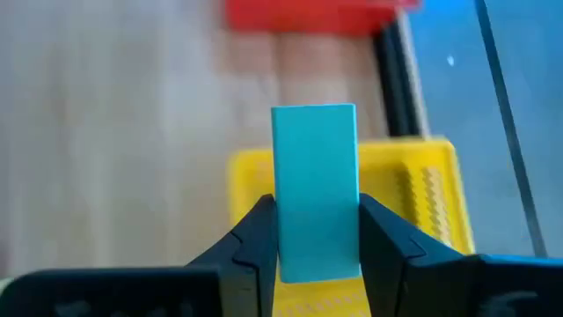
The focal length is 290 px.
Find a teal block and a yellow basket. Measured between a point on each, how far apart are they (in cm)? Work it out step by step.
Teal block: at (313, 129), depth ≈ 9.0 cm
Yellow basket: at (409, 173), depth ≈ 22.8 cm
Gap in the image plane ≈ 9.2 cm
Depth gap = 22.8 − 9.0 = 13.8 cm
Distance = √(gap in the image plane² + depth gap²) = √(9.2² + 13.8²) = 16.6 cm
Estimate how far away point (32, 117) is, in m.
0.188
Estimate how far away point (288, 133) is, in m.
0.090
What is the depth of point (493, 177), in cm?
84.2
